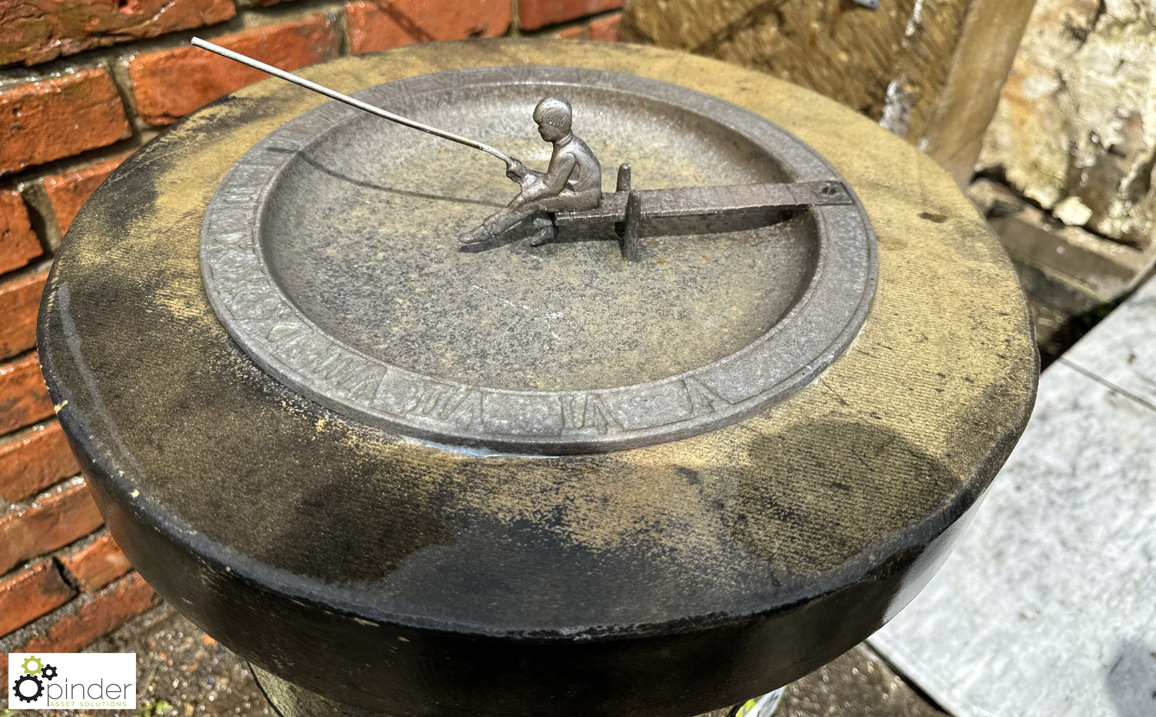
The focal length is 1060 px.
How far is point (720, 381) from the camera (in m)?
0.39
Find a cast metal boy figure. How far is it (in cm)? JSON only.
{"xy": [552, 185], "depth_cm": 45.7}
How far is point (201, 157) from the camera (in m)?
0.50
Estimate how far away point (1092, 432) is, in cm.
74.2
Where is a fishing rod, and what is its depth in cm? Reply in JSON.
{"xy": [350, 99], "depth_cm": 45.3}
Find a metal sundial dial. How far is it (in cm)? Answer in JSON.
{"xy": [536, 262], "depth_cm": 47.7}
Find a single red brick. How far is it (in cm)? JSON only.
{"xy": [221, 75], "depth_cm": 59.9}
